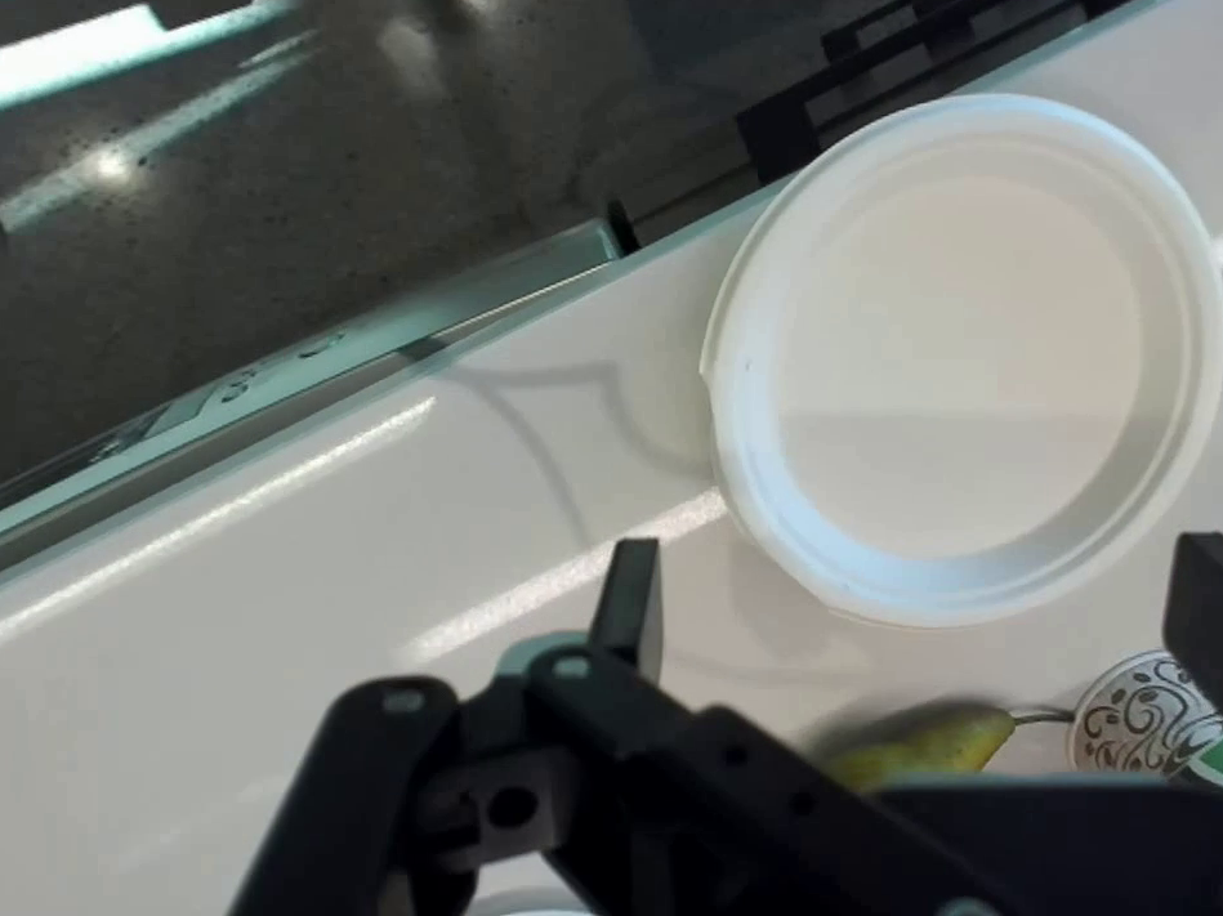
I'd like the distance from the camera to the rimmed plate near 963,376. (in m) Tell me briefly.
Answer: The rimmed plate near 963,376 has a depth from the camera of 0.401 m.
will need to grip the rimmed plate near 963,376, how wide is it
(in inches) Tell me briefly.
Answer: The estimated width of the rimmed plate near 963,376 is 8.5 in.
